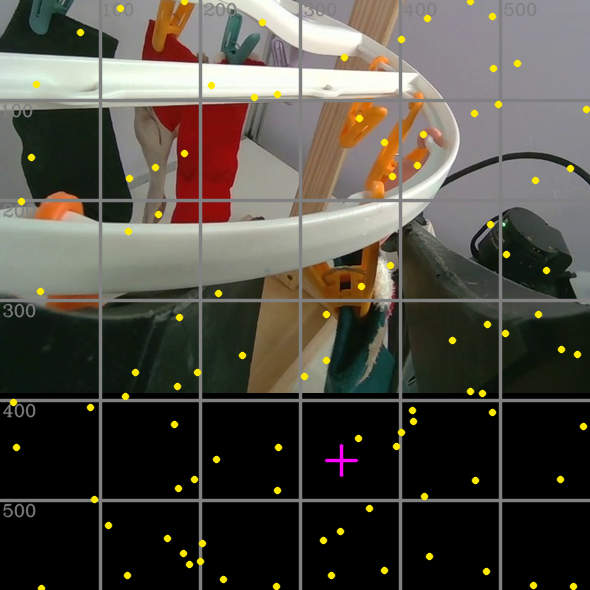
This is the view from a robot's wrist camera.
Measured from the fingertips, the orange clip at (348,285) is 2.4 centimeters away.
